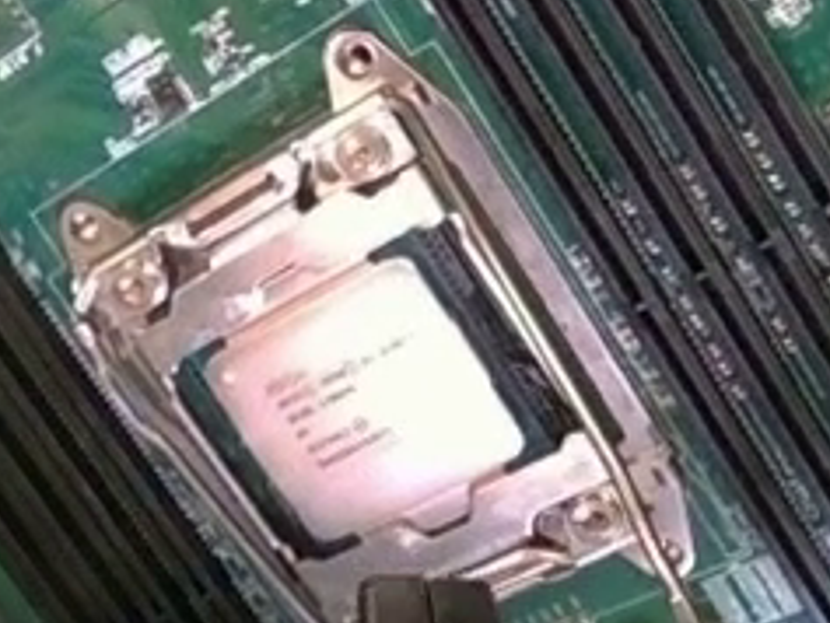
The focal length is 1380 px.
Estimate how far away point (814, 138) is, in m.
0.196
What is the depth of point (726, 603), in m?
0.227
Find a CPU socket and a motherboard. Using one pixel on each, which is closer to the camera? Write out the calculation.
CPU socket: at (348, 344), depth ≈ 22.1 cm
Motherboard: at (709, 106), depth ≈ 19.7 cm
Compare the depths: 19.7 < 22.1
Closer: motherboard
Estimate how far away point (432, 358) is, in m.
0.218
